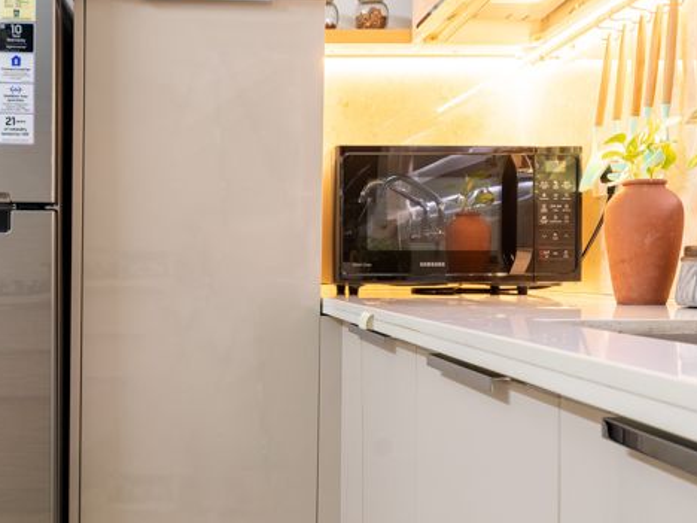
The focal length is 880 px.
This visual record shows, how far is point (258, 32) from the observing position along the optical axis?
180cm

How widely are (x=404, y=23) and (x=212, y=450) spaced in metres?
1.33

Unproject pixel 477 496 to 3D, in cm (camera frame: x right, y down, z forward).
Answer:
(14, 27, 103)

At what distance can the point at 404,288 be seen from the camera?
238cm

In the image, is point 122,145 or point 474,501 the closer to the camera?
point 474,501

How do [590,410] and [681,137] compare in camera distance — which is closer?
[590,410]

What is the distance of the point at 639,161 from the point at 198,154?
83 cm

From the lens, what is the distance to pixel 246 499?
1770mm

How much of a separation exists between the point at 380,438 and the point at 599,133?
1017 millimetres

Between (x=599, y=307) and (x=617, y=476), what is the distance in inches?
34.4

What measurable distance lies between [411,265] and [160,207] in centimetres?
56

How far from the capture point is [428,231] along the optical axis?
1958 millimetres

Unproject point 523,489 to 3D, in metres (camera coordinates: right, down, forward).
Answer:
(0.17, 0.23, 0.91)

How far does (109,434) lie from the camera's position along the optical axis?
1717 millimetres

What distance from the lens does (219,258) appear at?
1.77 m

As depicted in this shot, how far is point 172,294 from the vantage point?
5.75 feet

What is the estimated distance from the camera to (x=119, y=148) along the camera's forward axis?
1.74m

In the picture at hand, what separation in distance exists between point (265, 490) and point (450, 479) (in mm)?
745

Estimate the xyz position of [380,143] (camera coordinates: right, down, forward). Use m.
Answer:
(0.08, -0.32, 2.44)

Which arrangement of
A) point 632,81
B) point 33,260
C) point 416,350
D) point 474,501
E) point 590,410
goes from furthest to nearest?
point 632,81 → point 33,260 → point 416,350 → point 474,501 → point 590,410

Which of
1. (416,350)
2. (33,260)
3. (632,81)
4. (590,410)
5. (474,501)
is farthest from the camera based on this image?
(632,81)

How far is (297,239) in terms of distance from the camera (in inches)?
71.2

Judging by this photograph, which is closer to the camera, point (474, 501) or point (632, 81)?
point (474, 501)
